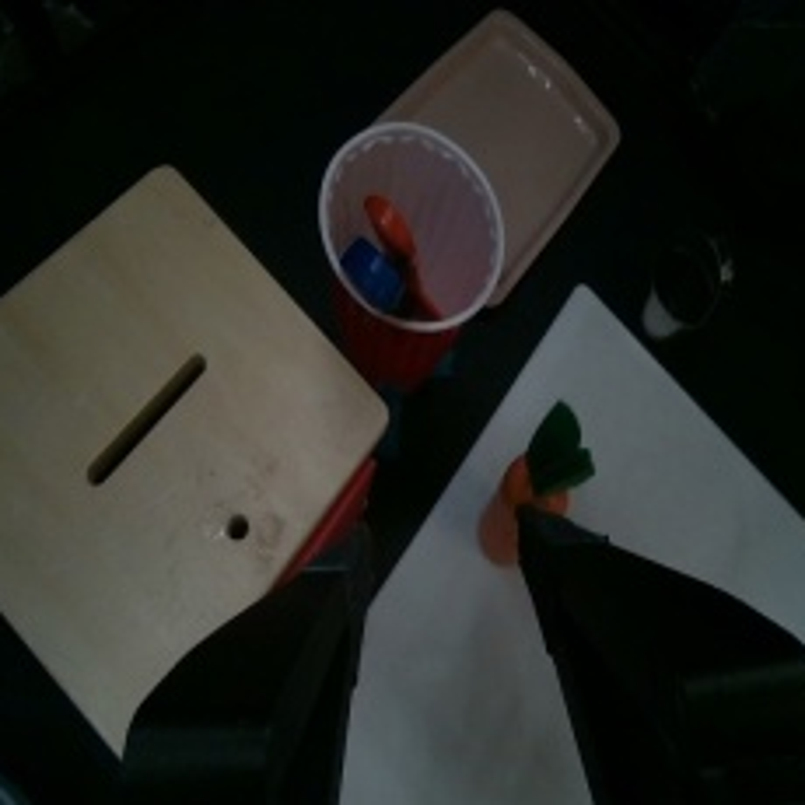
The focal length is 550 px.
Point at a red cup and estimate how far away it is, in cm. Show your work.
Location: (449, 208)
Opposite edges: (335, 269), (503, 236)
Apparent size = √((503 - 335)² + (269 - 236)²) = 171 px
True size ≈ 9.5 cm
Distance from the camera = focal length · true size / apparent size = 550 · 9.5 / 171 = 30.6 cm
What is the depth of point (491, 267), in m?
0.305
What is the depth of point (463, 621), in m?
0.352
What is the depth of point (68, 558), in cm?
20.9
